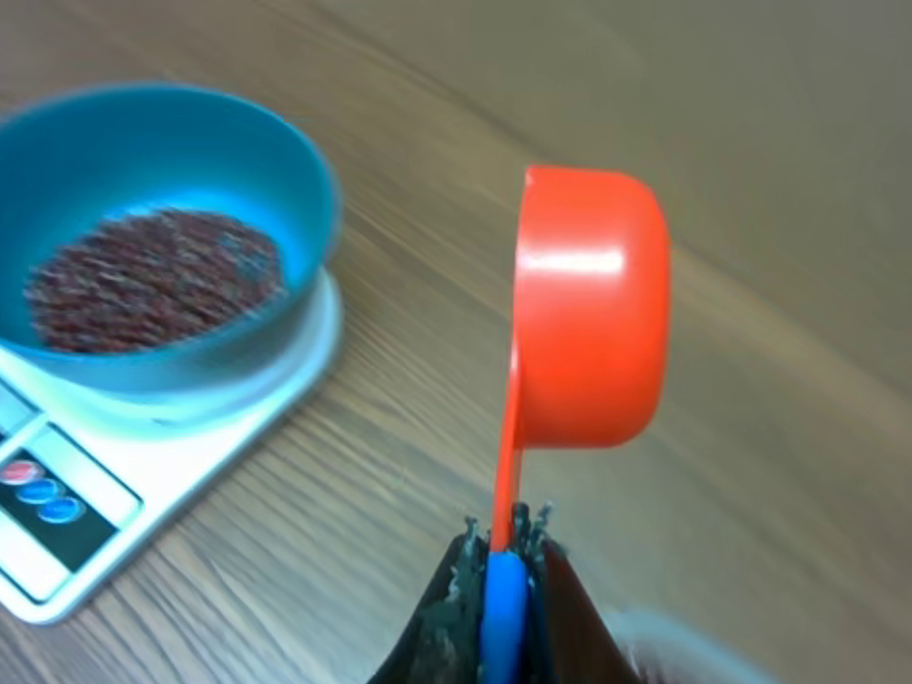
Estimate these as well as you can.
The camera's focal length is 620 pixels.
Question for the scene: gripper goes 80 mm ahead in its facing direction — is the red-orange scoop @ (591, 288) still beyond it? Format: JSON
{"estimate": false}
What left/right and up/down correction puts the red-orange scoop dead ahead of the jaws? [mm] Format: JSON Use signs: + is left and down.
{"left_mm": -12, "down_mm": -33}
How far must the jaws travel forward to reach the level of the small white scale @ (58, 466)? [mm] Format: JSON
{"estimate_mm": 165}
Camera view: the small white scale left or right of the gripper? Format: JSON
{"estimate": "left"}
